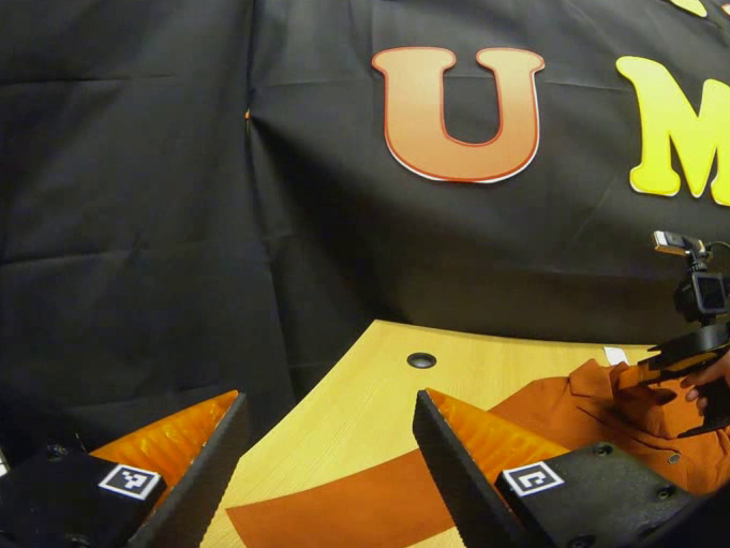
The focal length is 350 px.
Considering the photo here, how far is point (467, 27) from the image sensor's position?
451mm

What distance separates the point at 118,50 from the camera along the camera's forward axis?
386mm

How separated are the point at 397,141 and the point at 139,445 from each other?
1.961ft

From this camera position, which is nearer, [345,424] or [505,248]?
[345,424]

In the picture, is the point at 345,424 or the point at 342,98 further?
the point at 342,98

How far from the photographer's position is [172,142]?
51.1 centimetres

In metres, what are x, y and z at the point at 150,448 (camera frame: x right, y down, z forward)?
(-0.068, 0.066, 0.082)

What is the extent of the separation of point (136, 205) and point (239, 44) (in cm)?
43.8

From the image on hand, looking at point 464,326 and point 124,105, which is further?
point 464,326

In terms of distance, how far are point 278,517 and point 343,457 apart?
121mm

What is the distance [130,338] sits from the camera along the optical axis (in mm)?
527

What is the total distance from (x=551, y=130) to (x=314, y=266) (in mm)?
546

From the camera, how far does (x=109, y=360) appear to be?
50.4cm

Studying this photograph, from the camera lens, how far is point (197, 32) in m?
0.468

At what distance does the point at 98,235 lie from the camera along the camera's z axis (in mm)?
465

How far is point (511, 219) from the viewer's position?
545 millimetres

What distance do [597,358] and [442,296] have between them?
1.168 ft

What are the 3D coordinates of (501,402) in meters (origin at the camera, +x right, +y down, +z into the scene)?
(0.203, 0.215, 0.445)

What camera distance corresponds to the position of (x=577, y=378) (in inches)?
18.44

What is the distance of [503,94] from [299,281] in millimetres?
572

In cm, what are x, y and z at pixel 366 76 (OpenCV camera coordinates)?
(1.0, -41.2, 53.7)
